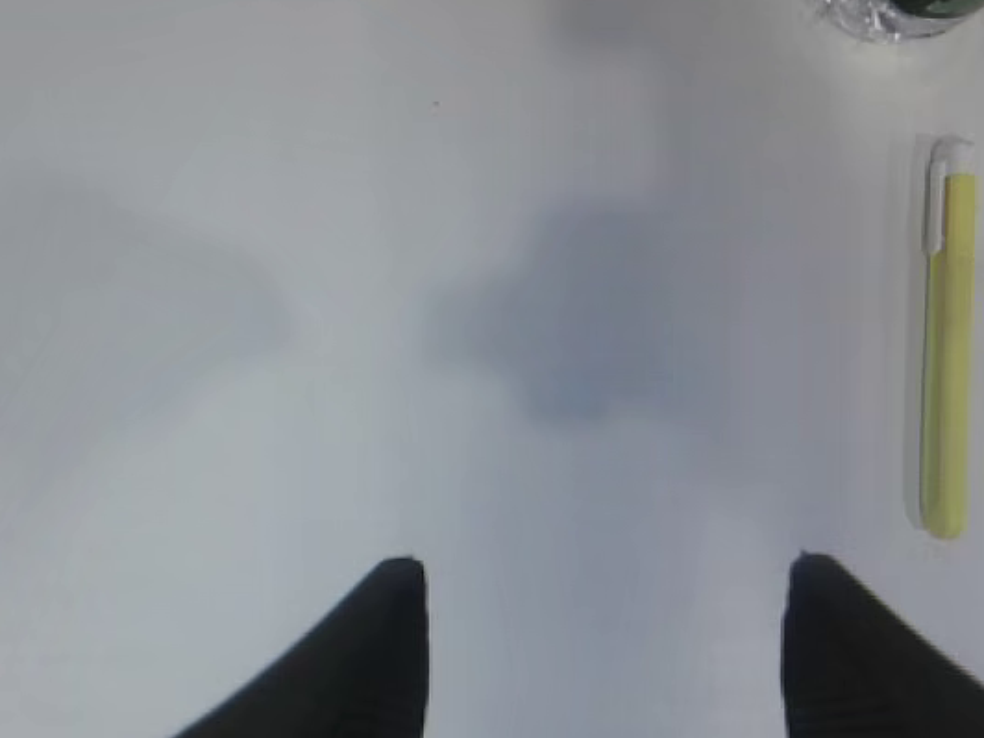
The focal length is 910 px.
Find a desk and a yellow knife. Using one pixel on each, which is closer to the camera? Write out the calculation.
Desk: pixel (278, 246), depth ≈ 25.0 cm
Yellow knife: pixel (946, 339), depth ≈ 29.6 cm
Comparison: 25.0 < 29.6
Closer to the camera: desk
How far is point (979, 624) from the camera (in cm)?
30.3
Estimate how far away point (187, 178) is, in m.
0.245
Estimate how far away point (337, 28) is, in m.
0.256
